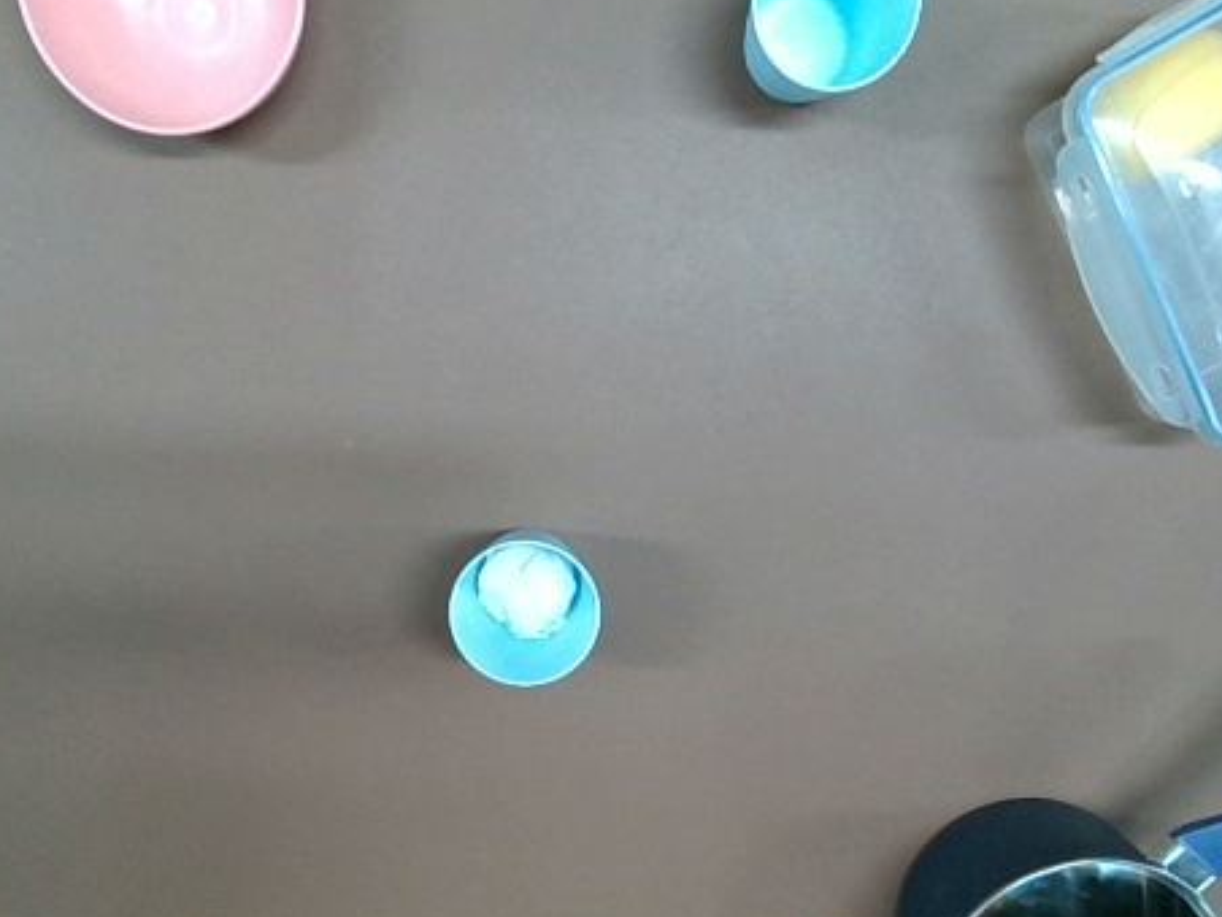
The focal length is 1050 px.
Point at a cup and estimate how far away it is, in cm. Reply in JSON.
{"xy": [834, 9], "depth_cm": 53.5}
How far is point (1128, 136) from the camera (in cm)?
50.5
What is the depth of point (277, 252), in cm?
56.6
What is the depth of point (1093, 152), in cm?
49.4
